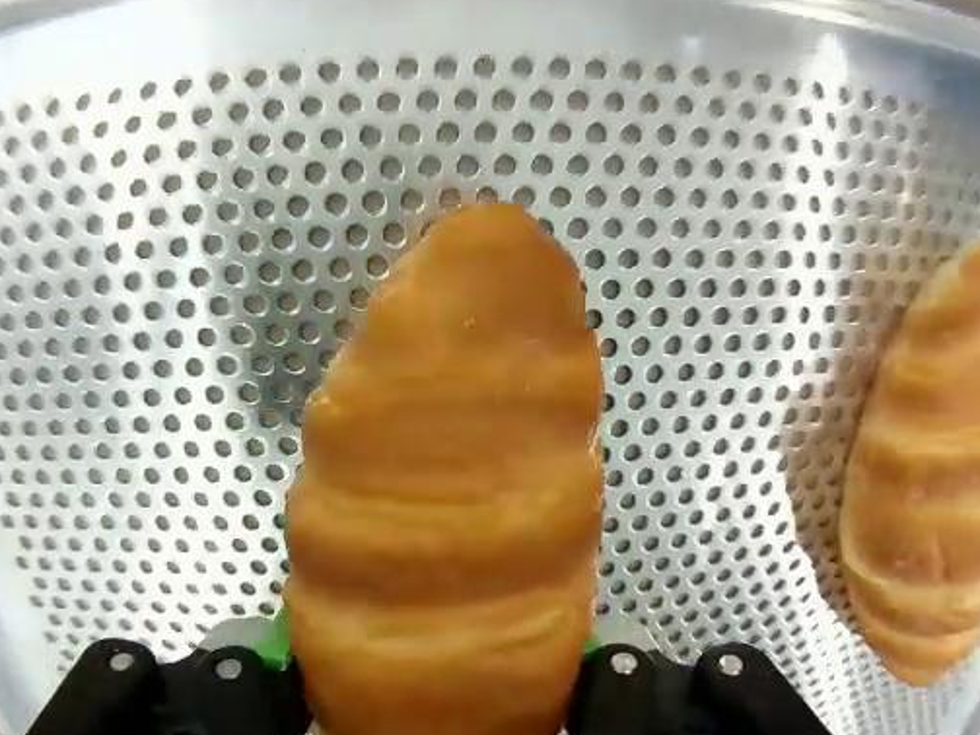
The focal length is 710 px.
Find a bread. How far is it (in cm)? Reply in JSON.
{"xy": [444, 520], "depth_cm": 9.7}
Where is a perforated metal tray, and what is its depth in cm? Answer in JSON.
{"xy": [125, 189], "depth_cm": 14.3}
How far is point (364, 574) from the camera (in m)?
0.099
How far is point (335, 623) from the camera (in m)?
0.100
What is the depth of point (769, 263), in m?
0.156
